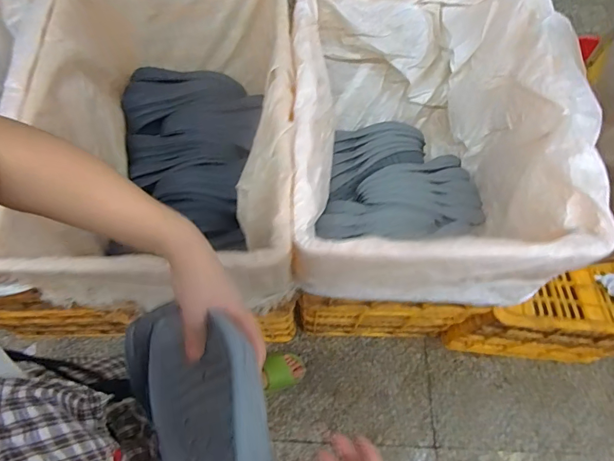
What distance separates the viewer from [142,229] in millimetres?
387

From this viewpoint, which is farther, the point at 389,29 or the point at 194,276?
the point at 389,29

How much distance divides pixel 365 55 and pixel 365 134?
189 mm

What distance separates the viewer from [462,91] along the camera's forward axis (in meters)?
0.968

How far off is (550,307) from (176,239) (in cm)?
93.1

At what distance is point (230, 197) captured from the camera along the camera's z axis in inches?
36.58

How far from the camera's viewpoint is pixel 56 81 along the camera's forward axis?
2.344 ft

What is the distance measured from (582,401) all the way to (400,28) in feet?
3.948

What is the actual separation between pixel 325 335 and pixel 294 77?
0.855 m

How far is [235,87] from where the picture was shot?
1112 millimetres

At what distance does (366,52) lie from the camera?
3.293ft

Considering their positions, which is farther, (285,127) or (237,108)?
(237,108)

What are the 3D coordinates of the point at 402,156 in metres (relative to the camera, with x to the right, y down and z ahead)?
(0.235, -0.184, 1.024)

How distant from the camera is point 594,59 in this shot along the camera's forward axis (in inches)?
29.35

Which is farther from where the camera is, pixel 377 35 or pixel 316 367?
pixel 316 367

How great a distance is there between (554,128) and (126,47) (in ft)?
3.173

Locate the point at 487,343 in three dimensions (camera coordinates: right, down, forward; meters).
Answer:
(0.528, 0.333, 1.220)

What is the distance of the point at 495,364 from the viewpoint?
4.251 feet

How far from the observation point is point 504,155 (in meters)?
0.875

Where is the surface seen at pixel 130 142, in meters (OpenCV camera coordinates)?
(-0.455, -0.225, 1.025)

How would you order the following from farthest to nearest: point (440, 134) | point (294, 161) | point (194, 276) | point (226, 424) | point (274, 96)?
point (440, 134) → point (274, 96) → point (294, 161) → point (194, 276) → point (226, 424)

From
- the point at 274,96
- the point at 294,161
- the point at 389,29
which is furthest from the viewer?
the point at 389,29

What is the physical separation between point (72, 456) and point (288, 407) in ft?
3.612
